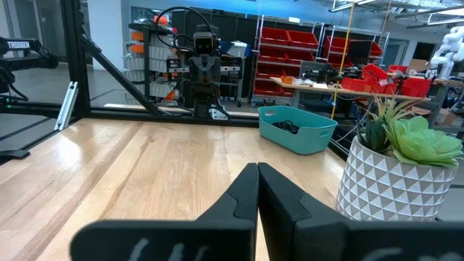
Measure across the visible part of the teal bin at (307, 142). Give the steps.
Real size ≈ 20.4 cm
Opposite edges: (259, 118), (328, 141)
Apparent size = sqrt((328 - 259)^2 + (141 - 118)^2) = 73 px
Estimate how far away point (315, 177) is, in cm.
48.0
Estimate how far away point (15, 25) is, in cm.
447.0
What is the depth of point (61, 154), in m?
0.466
